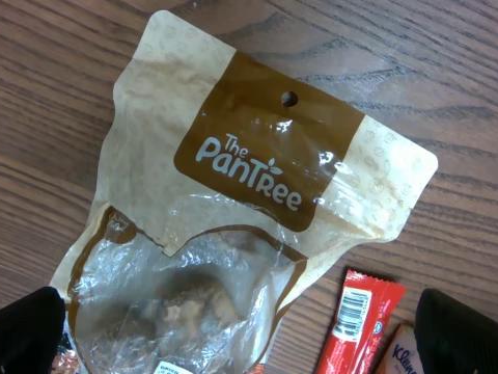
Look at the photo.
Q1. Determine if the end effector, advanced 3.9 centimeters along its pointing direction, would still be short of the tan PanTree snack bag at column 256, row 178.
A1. Yes

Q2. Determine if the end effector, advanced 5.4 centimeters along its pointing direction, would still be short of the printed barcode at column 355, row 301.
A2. Yes

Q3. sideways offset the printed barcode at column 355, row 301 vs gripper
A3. 6.8 centimeters right

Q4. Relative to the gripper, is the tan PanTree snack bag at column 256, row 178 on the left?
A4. No

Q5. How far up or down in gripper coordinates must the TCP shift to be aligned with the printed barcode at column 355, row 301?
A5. 6.9 centimeters down

